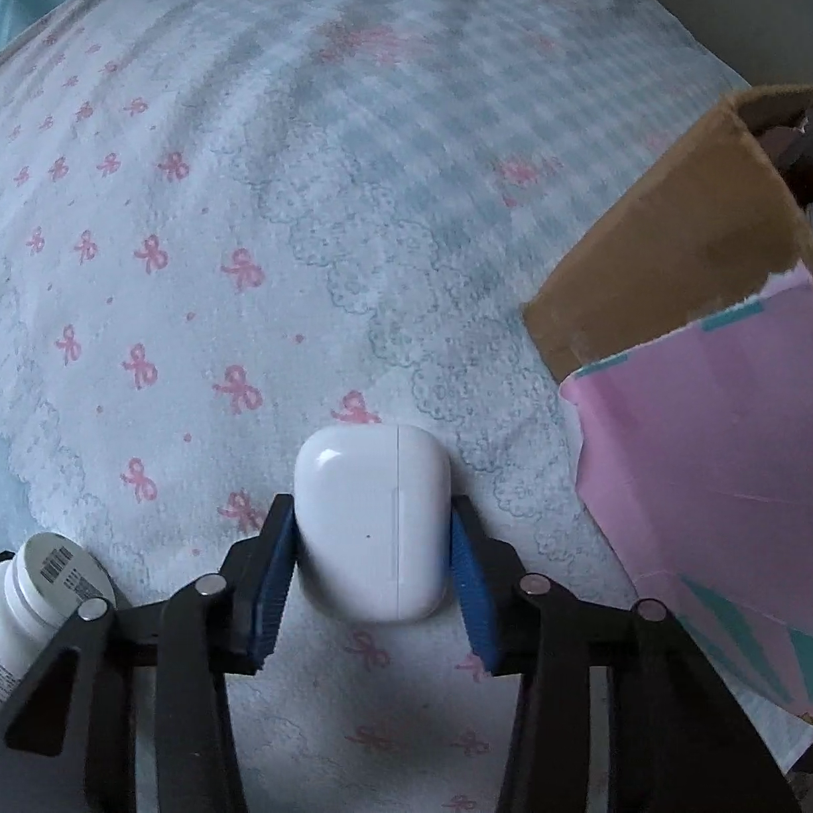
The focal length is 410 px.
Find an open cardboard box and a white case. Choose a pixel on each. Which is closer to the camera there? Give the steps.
Open cardboard box: pixel (667, 237), depth ≈ 6.2 cm
White case: pixel (372, 522), depth ≈ 10.1 cm
Depths: 6.2 < 10.1
Answer: open cardboard box
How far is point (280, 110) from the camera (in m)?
0.126
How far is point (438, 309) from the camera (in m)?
0.121
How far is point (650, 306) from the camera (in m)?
0.076
